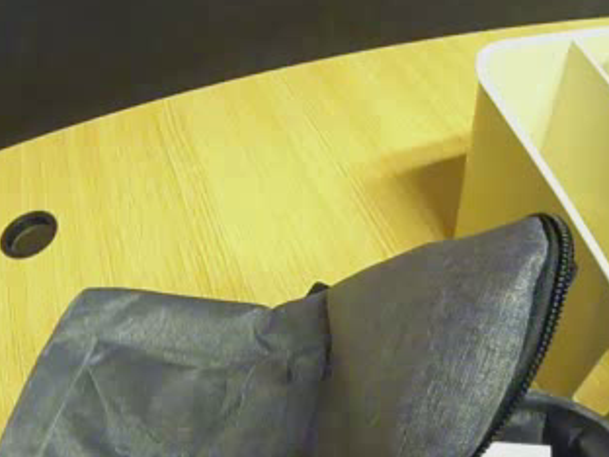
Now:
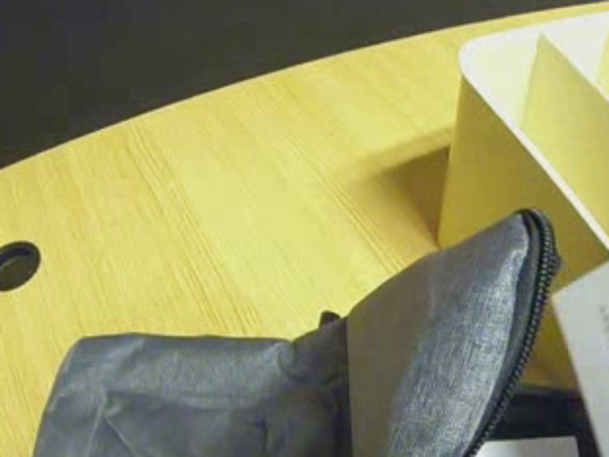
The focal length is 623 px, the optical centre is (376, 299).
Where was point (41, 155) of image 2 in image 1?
[72, 129]
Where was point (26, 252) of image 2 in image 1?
[44, 222]
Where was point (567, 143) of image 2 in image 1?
[590, 153]
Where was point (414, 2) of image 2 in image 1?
[463, 0]
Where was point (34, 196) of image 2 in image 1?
[59, 168]
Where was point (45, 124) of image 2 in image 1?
[79, 98]
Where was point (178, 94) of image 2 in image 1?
[214, 78]
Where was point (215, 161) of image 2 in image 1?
[241, 146]
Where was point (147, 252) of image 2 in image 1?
[159, 232]
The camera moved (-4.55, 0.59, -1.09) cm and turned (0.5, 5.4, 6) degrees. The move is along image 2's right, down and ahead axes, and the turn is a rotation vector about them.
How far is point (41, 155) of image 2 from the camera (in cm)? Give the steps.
Same point in image 1: (72, 129)
Lens distortion: too large to triangulate
Estimated depth ~ 54.5 cm
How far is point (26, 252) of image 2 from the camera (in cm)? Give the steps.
Same point in image 1: (44, 222)
Lens distortion: too large to triangulate
Estimated depth ~ 48.6 cm
